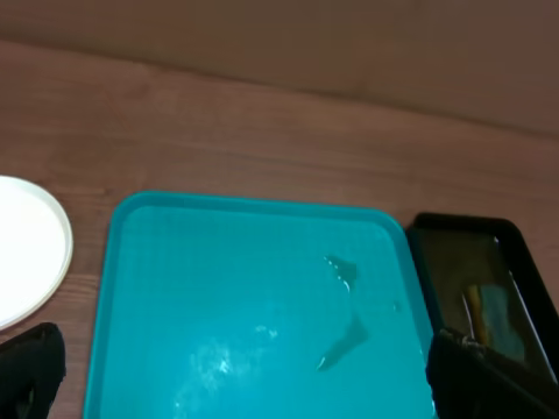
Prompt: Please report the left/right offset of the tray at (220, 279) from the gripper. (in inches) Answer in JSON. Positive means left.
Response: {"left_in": 1.3}

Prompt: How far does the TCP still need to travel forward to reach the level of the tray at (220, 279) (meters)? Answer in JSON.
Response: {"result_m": 0.312}

